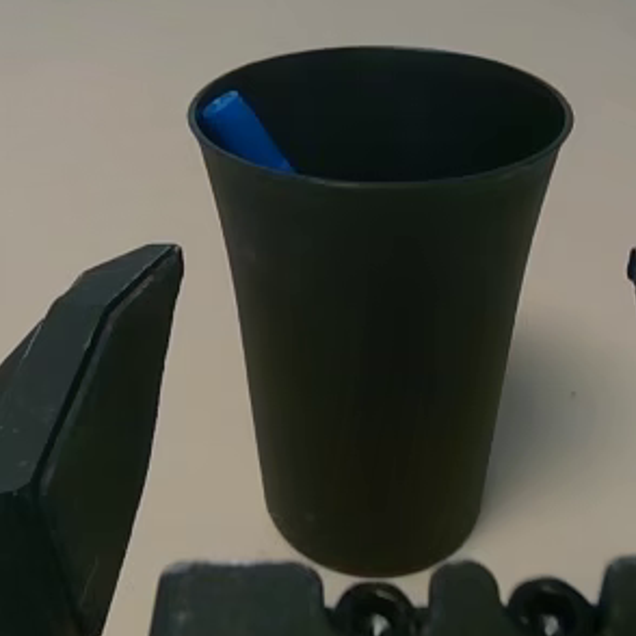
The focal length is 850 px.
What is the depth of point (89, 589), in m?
0.086
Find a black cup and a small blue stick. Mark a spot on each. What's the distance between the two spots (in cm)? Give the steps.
Black cup: at (379, 297), depth: about 16.8 cm
Small blue stick: at (245, 137), depth: about 18.3 cm
Difference in the image plane: about 4.3 cm
Depth difference = 18.3 - 16.8 = 1.5 cm
Distance = sqrt(difference in the image plane^2 + depth difference^2) = sqrt(4.3^2 + 1.5^2) = 4.6 cm
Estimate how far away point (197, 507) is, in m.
0.235
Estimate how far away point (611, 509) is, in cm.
23.4
